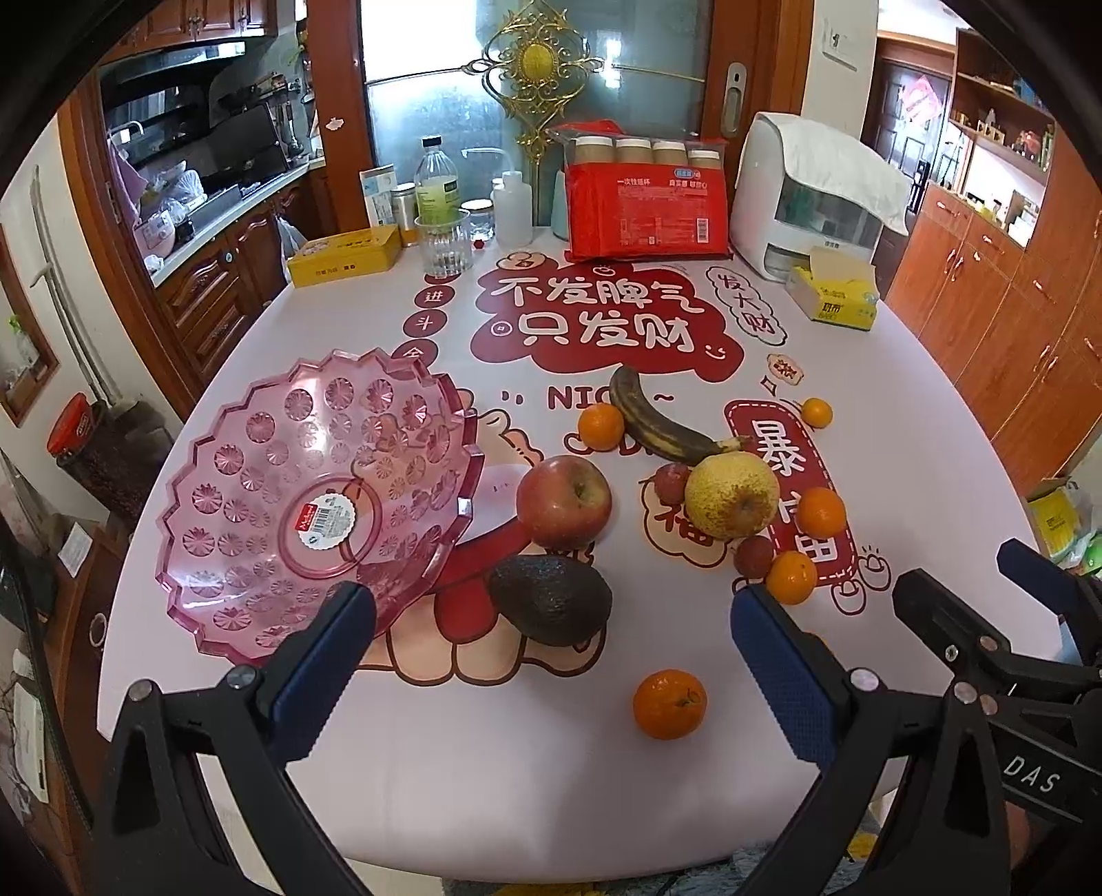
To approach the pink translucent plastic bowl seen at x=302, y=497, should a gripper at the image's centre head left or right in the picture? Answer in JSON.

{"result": "left"}

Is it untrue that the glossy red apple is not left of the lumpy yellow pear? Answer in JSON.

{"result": "yes"}

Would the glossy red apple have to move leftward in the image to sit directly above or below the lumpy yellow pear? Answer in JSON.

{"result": "no"}

